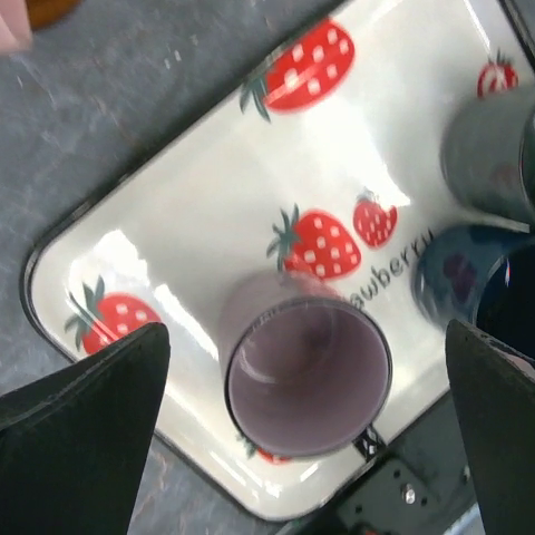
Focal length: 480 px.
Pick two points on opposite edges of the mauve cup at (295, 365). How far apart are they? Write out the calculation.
Physical size ≈ 9.0 cm
Edge pixels: (221, 365), (390, 365)
Size in the image = 390 − 221 = 169 px
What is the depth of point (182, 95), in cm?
28.2
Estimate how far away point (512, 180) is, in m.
0.261
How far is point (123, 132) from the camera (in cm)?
27.8
